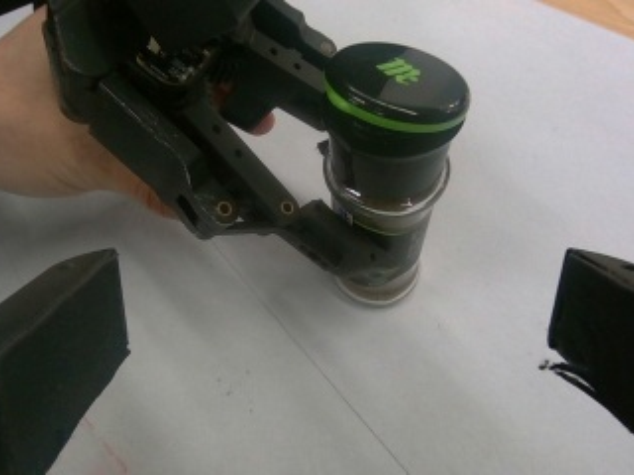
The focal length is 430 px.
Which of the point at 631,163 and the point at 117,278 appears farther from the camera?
the point at 631,163

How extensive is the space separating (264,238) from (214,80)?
88 millimetres

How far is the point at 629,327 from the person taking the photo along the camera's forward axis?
76mm

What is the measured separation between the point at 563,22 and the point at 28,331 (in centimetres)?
36.3

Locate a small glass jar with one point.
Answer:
(387, 169)

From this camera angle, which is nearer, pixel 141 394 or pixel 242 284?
pixel 141 394

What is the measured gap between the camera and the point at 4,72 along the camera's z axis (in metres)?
0.144

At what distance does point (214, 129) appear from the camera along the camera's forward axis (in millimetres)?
131

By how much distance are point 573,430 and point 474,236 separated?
0.302 feet

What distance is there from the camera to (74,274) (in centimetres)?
7.5

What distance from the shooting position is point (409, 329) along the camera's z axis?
19.5cm

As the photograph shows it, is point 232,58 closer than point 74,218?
Yes

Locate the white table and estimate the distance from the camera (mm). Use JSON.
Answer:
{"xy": [520, 149], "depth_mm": 247}

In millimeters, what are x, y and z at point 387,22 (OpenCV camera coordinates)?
(51, -159, 319)

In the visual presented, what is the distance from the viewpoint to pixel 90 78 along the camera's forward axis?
11.1cm

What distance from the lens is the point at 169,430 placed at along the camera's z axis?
176 mm

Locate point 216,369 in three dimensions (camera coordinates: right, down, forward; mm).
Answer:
(-45, 59, 189)

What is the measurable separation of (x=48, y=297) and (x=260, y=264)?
5.91 inches

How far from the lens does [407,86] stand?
0.112 m
